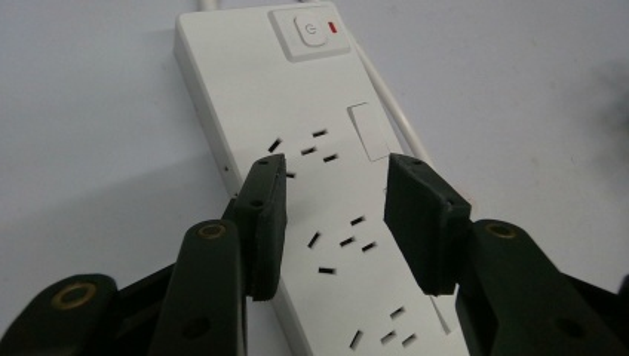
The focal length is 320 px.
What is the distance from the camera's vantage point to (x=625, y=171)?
29.4cm

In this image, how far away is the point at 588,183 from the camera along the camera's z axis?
0.265 metres

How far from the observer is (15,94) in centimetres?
13.0

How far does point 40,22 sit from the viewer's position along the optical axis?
0.140m

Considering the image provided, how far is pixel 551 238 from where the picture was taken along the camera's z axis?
22.9 centimetres

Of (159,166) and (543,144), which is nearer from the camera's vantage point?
(159,166)

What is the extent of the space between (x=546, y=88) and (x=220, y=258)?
1.044 ft

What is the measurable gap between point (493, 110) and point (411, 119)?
0.267ft

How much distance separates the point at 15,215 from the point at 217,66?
0.317 feet

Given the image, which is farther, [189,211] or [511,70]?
[511,70]

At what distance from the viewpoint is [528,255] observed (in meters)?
0.066

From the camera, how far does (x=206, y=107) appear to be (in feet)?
0.454

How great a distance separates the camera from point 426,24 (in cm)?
23.3

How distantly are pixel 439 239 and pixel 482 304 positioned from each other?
18 millimetres

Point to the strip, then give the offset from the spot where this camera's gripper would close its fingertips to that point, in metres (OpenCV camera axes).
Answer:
(245, 82), offset (-0.041, -0.045, 0.032)

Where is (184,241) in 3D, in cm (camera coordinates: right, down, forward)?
(-2.8, 1.4, 7.0)

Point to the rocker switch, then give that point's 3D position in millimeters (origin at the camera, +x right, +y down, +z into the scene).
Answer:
(310,30), at (-2, -74, 161)

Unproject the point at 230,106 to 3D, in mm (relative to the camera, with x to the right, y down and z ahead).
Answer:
(-36, -31, 138)

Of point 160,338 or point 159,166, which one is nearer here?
point 160,338
